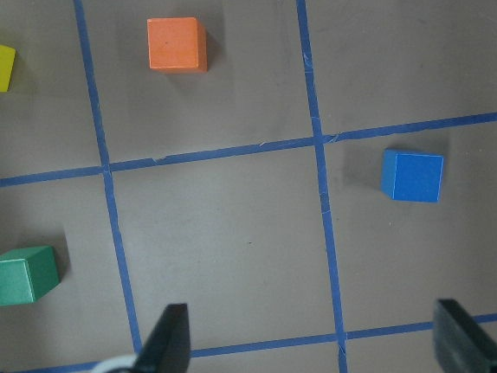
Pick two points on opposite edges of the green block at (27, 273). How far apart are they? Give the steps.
Physical size: about 6.1 cm
Opposite edges: (25, 249), (30, 302)
Size in the image = sqrt((30 - 25)^2 + (302 - 249)^2) = 53 px
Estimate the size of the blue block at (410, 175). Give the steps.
Physical size: about 6.2 cm
Opposite edges: (382, 173), (441, 179)
Size in the image = sqrt((441 - 382)^2 + (179 - 173)^2) = 59 px
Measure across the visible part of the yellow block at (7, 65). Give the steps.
Physical size: about 4.8 cm
Opposite edges: (7, 47), (7, 90)
Size in the image = 90 - 47 = 43 px
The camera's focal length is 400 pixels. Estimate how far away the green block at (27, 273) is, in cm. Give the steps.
Depth = focal length * physical size / size in the image = 400 * 6.1 / 53 = 46.0 cm
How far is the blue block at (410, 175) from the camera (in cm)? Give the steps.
Depth = focal length * physical size / size in the image = 400 * 6.2 / 59 = 42.0 cm
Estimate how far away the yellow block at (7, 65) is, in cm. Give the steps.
Depth = focal length * physical size / size in the image = 400 * 4.8 / 43 = 44.7 cm
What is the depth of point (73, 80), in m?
0.447
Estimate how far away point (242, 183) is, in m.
0.459
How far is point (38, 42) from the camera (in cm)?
44.2
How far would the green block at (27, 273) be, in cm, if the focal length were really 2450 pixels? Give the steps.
Depth = focal length * physical size / size in the image = 2450 * 6.1 / 53 = 282.0 cm
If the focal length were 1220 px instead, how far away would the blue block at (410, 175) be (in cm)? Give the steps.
Depth = focal length * physical size / size in the image = 1220 * 6.2 / 59 = 128.2 cm
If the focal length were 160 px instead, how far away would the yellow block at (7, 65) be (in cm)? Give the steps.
Depth = focal length * physical size / size in the image = 160 * 4.8 / 43 = 17.9 cm
